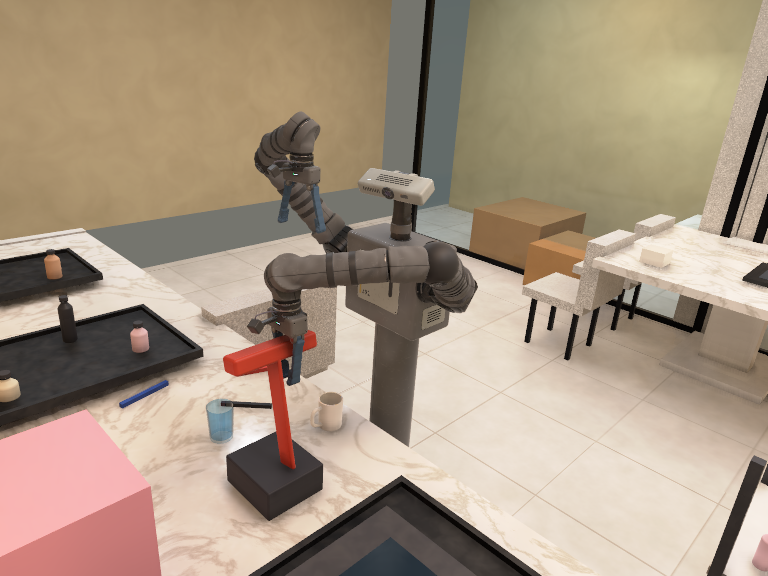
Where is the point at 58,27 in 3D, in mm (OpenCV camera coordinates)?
(-2833, -2267, 4999)

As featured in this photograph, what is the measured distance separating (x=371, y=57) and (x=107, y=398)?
679.9 cm

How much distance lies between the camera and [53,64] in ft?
16.60

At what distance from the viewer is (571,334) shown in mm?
3752

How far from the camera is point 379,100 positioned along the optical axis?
7.91 m

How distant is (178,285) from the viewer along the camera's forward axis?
4575 mm

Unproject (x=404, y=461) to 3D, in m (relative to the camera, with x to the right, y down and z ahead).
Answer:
(0.054, 0.461, 1.525)

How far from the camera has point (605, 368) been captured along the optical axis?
12.308ft

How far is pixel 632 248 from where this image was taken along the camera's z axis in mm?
3625

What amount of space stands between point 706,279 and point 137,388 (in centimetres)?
292.5

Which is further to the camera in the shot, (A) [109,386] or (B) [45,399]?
(A) [109,386]

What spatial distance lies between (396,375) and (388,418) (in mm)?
171

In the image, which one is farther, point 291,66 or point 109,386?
point 291,66

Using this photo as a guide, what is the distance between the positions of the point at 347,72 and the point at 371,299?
6251mm

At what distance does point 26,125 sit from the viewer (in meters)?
5.06

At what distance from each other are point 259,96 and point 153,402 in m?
5.56

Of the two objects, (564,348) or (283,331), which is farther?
(564,348)

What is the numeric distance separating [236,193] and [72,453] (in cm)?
609.8

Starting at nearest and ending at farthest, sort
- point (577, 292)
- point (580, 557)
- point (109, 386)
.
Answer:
1. point (109, 386)
2. point (580, 557)
3. point (577, 292)

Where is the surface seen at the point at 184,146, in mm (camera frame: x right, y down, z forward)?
(-2133, -1513, 6142)

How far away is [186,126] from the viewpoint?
6.09 metres

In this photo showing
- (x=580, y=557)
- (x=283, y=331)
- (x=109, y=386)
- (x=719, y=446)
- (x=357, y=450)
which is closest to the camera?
(x=283, y=331)

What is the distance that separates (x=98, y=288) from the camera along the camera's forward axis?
242.7 cm
